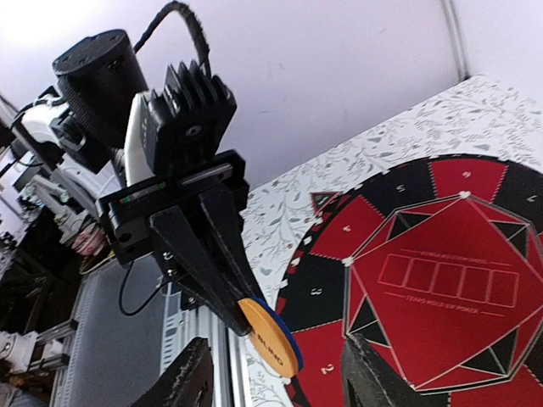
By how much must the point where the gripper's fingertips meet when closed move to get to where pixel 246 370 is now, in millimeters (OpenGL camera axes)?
(-39, -184, -266)

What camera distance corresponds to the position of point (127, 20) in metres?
0.45

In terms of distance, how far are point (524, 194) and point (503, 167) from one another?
0.216 ft

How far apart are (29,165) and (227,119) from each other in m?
0.96

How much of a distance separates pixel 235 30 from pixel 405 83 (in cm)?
41.4

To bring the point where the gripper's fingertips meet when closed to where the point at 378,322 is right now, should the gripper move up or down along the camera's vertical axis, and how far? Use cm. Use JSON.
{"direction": "down", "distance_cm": 9.7}

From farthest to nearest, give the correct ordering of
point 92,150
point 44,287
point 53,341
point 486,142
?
point 44,287 → point 53,341 → point 486,142 → point 92,150

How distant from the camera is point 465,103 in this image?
0.51 metres

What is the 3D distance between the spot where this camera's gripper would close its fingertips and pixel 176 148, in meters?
0.09

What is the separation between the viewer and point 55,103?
0.27 meters

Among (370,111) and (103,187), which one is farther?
(370,111)

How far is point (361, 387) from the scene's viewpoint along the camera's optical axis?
0.07 meters

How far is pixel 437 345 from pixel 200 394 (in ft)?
0.96

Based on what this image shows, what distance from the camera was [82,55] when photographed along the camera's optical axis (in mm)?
145

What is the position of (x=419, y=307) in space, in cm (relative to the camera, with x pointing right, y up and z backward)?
(17.8, -12.8, -30.6)

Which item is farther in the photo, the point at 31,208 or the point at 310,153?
the point at 31,208

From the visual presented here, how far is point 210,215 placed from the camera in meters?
0.16

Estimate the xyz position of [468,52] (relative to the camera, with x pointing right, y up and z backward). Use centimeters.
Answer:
(48.5, 37.2, -53.7)

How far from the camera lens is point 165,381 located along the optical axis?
6.4cm

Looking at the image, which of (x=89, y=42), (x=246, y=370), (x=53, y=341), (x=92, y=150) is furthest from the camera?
(x=53, y=341)

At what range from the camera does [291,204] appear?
1.839 feet

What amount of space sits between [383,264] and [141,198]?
32.9cm

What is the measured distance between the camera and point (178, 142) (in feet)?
0.37

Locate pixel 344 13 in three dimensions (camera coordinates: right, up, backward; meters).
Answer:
(0.148, 0.394, -0.505)

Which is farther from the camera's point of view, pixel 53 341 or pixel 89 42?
pixel 53 341

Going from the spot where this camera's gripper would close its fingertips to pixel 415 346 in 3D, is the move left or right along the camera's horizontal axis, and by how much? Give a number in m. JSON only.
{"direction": "right", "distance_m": 0.162}

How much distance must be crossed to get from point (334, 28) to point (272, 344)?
60.3 centimetres
